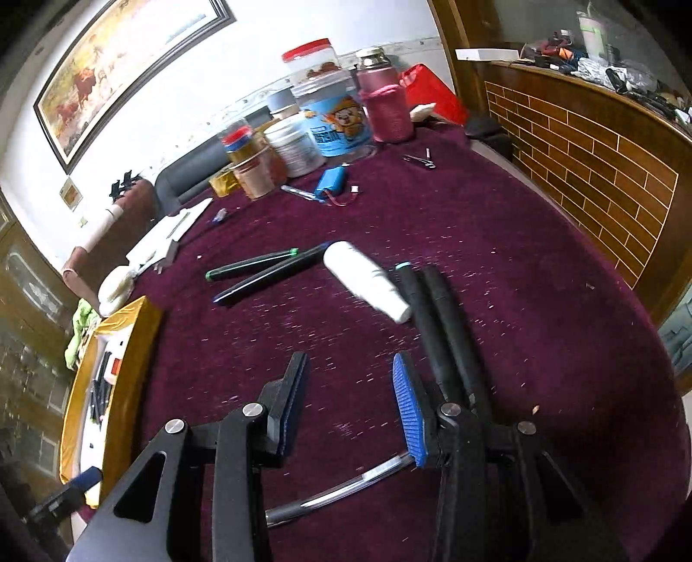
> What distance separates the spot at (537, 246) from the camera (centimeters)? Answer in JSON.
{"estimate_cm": 17.1}
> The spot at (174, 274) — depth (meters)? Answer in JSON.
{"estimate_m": 0.406}
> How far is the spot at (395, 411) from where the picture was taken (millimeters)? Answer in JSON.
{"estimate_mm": 161}
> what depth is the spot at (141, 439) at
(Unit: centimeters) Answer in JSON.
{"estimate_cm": 20.1}
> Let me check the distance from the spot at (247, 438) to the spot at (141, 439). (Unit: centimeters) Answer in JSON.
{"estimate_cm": 28.3}
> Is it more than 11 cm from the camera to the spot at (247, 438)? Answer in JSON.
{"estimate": false}
